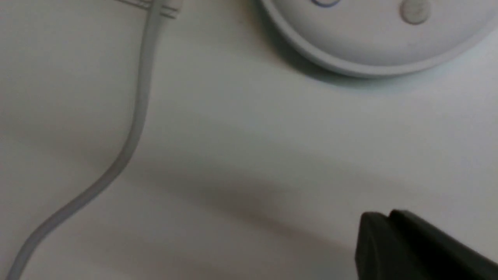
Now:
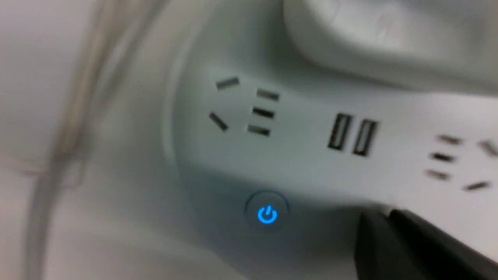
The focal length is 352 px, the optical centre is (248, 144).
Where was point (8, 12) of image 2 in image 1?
out of view
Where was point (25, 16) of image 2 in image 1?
out of view
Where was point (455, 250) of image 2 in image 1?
on the gripper
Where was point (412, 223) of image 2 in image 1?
on the gripper
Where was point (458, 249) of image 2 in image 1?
on the gripper
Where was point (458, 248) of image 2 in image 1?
on the gripper
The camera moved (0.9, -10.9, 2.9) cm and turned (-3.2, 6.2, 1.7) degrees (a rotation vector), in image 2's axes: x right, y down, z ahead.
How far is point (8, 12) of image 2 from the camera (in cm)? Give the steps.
In image 1: out of view, so can't triangulate
Estimated depth ~ 14.1 cm
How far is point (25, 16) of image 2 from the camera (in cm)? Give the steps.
In image 1: out of view, so can't triangulate
Estimated depth ~ 14.1 cm
